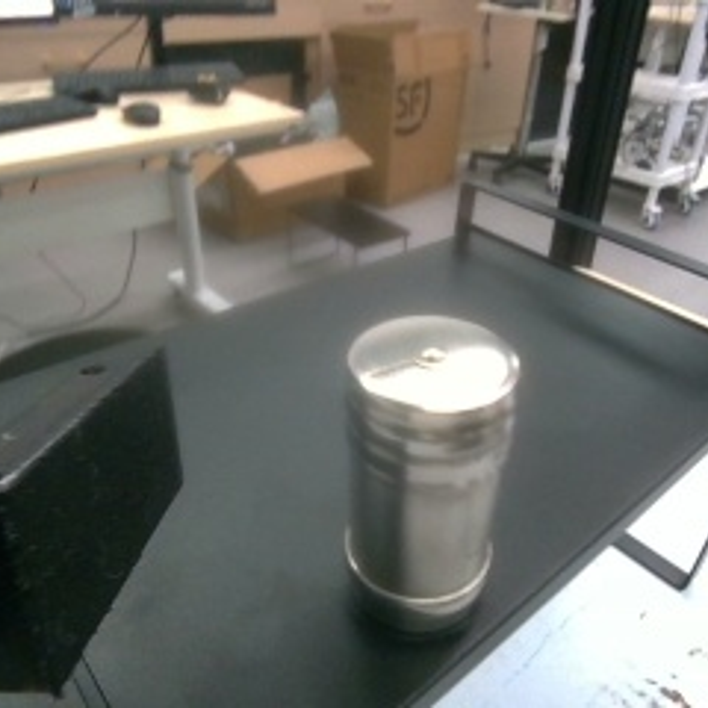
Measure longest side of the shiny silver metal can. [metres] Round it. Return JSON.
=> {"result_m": 0.09}
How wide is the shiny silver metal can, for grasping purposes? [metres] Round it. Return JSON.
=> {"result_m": 0.04}
